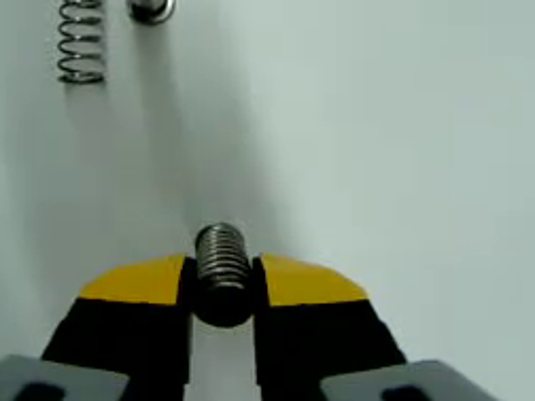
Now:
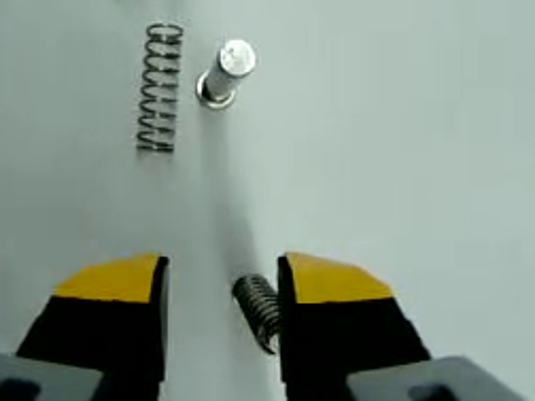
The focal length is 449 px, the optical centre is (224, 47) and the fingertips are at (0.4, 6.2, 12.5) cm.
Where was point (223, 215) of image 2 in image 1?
[174, 155]
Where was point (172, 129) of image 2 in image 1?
[100, 54]
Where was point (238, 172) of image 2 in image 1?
[189, 103]
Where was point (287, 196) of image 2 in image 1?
[258, 141]
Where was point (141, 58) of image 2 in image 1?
out of view
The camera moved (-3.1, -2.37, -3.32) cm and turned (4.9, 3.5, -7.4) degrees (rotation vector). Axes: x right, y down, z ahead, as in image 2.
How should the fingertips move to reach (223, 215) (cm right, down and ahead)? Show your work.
In image 1: (174, 155)
Lens distortion: small
Without the rotation = (174, 155) rotated by (-4.9, -3.5, 7.4) degrees = (128, 188)
Shift in x = 128 - 223 = -95 px
Pixels from centre = 128 - 224 = -96 px
Depth = (focal length * move right - pixels from centre * move ahead) / shift = (449 * (-3.1) - (-96) * (-3.32)) / (-95) = (-1391.9 - 318.72) / (-95) = -1710.62 / (-95) = 18.0 cm
Right of the camera: about 0.0 cm
Down from the camera: about 7.1 cm
Offset = (right, down, depth) - fingertips = (0.0, 7.1, 18.0) - (0.4, 6.2, 12.5) = (-0.4, 0.9, 5.5) cm
Between the fingers? no
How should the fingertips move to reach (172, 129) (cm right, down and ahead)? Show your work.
In image 1: (100, 54)
Lens distortion: small
Without the rotation = (100, 54) rotated by (-4.9, -3.5, 7.4) degrees = (67, 75)
Shift in x = 67 - 172 = -105 px
Pixels from centre = 67 - 224 = -157 px
Depth = (focal length * move right - pixels from centre * move ahead) / shift = (449 * (-3.1) - (-157) * (-3.32)) / (-105) = (-1391.9 - 521.24) / (-105) = -1913.14 / (-105) = 18.2 cm
Right of the camera = (x - centre x) * depth / focal length = (172 - 224) * 18.2 / 449 = -2.1 cm
Down from the camera = (y - centre y) * depth / focal length = (129 - 47) * 18.2 / 449 = 3.3 cm
Offset = (right, down, depth) - fingertips = (-2.1, 3.3, 18.2) - (0.4, 6.2, 12.5) = (-2.5, -2.9, 5.7) cm
Between the fingers? no
